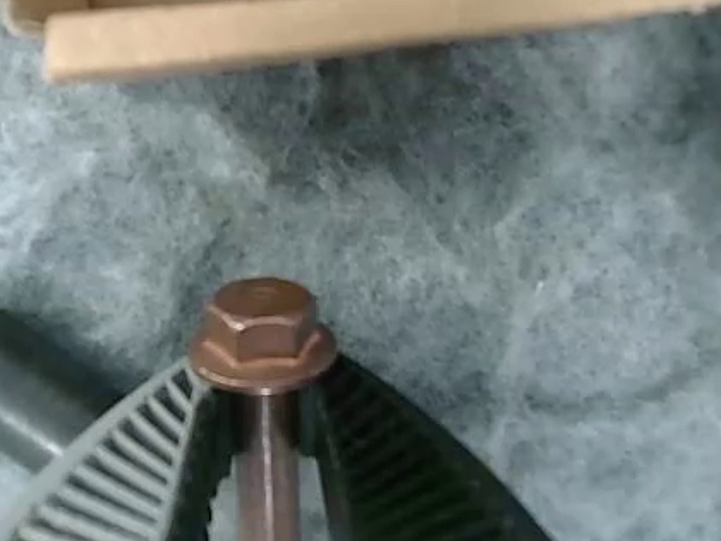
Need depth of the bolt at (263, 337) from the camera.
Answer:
Roughly 10.4 cm from the viewpoint.
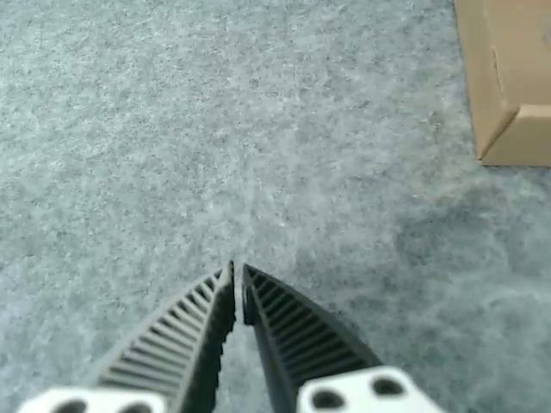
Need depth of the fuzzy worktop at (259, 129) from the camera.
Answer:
Roughly 17.9 cm from the viewpoint.
